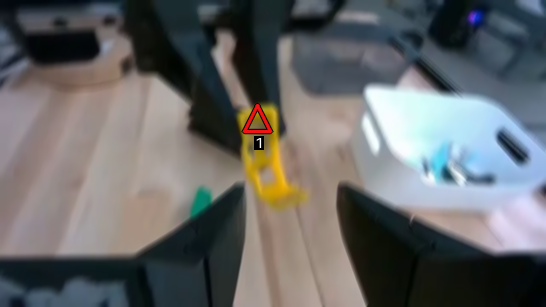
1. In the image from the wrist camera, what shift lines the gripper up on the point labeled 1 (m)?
0.017 m left, 0.026 m up.
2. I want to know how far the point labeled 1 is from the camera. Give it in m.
0.130 m.
